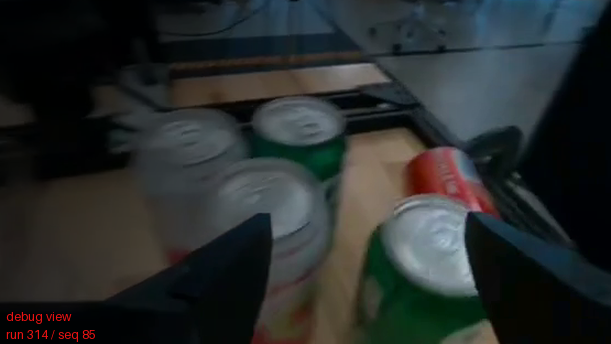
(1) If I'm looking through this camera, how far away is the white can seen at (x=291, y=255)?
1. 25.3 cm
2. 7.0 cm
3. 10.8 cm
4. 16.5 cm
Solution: 4
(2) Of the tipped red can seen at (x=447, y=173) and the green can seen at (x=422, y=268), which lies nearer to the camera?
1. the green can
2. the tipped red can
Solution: 1
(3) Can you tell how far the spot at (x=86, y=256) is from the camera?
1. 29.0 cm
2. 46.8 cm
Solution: 1
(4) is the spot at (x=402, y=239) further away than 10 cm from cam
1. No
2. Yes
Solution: 2
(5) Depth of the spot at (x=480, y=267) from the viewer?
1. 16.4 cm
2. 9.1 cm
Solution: 2
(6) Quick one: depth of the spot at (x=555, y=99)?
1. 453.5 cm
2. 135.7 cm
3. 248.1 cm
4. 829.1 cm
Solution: 2
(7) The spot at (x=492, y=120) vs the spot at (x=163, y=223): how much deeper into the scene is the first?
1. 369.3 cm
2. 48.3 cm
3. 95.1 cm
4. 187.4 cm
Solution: 4
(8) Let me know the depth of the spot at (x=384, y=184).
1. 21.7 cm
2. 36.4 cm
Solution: 2
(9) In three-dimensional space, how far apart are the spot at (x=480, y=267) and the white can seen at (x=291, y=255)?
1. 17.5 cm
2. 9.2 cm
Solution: 2
